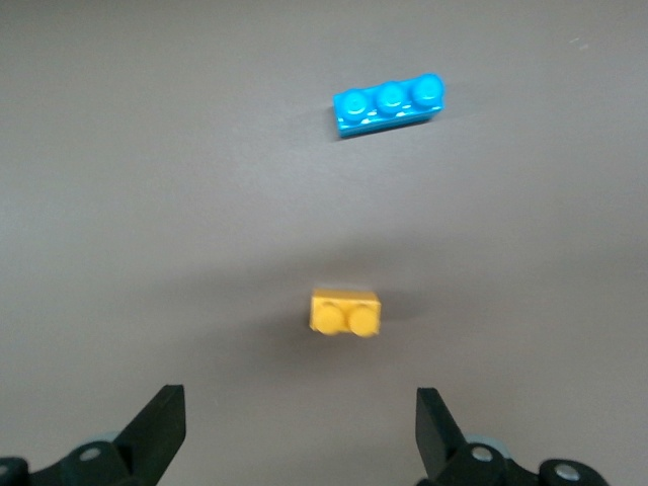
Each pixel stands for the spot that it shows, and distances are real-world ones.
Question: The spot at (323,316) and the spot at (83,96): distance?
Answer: 31.0 cm

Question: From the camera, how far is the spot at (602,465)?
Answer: 42.6 cm

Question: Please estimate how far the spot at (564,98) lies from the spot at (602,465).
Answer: 39.3 cm

